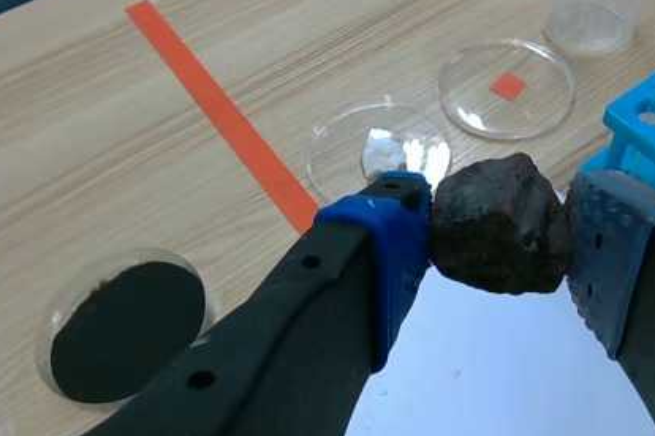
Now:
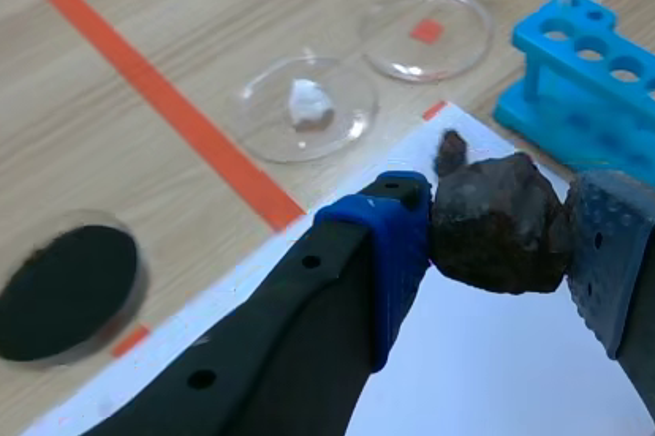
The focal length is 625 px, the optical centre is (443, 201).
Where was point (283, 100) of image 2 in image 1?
[358, 148]
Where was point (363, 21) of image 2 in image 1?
[442, 69]
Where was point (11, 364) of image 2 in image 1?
[71, 401]
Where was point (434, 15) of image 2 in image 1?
[517, 69]
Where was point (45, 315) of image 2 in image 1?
[108, 352]
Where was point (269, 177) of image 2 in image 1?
hidden
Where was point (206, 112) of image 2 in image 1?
[279, 152]
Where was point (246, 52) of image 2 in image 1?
[322, 92]
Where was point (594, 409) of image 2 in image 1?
out of view
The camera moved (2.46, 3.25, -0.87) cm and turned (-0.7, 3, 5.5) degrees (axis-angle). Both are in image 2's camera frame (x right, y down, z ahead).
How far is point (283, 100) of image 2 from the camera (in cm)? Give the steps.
In image 1: (358, 148)
Lens distortion: small
With the camera's turn undone = (358, 148) rotated by (0.7, -3, -5.5) degrees = (319, 150)
Shift in y = 150 − 100 = 50 px
Pixels from centre = 150 − 201 = -51 px
Depth = (focal length × move down − pixels from centre × move ahead) ÷ shift = (625 × 3.25 − (-51) × (-0.87)) ÷ 50 = (2031.25 − 44.37) ÷ 50 = 1986.88 ÷ 50 = 39.7 cm
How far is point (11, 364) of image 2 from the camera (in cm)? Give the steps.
In image 1: (71, 401)
Lens distortion: too large to triangulate
Depth ≈ 30.7 cm
